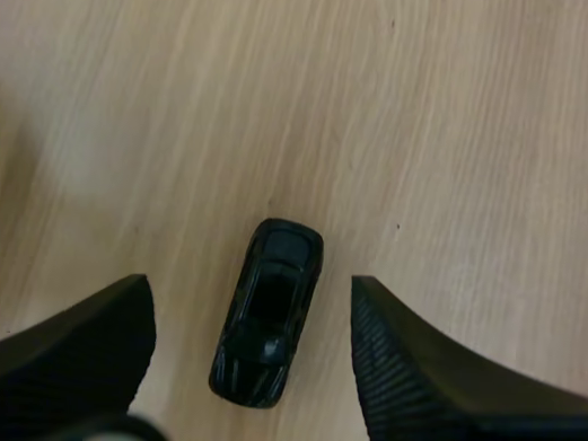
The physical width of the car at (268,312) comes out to 0.027 m.
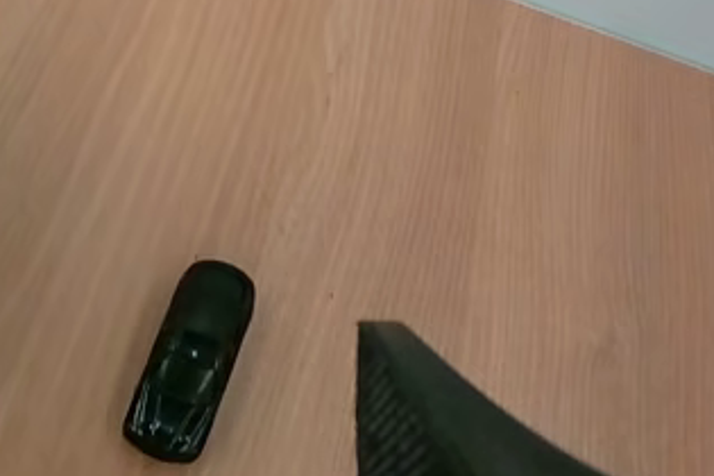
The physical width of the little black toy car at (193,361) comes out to 0.027 m.
